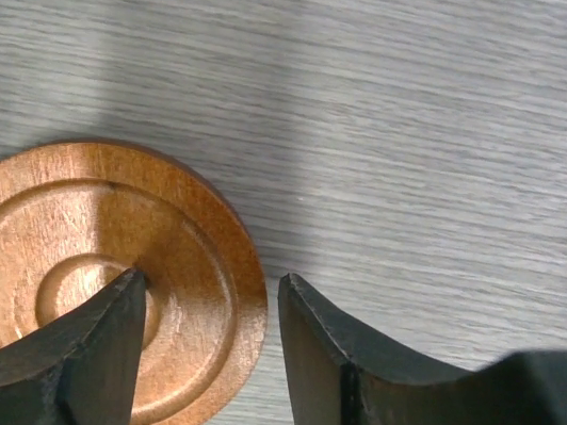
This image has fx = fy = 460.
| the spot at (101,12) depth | 12.2 centimeters |
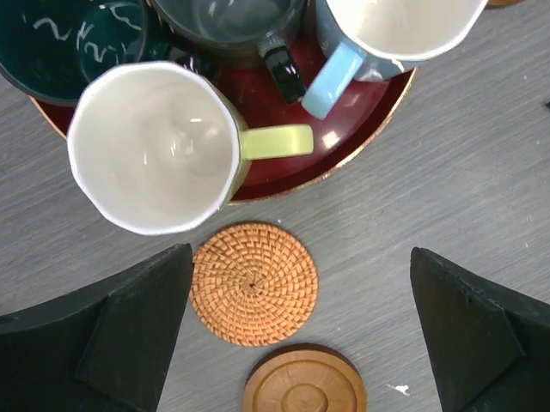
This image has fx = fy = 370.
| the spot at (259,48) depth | 20.6 centimeters |
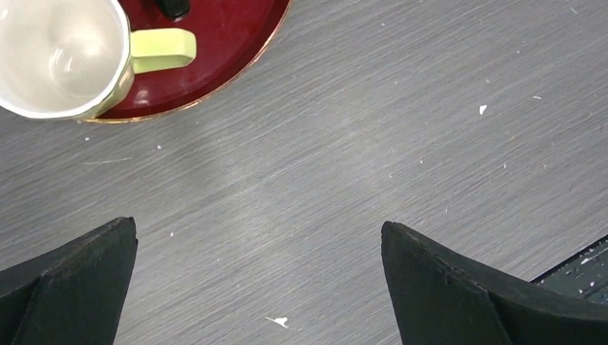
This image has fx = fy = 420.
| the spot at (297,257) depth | 38.0 centimeters |
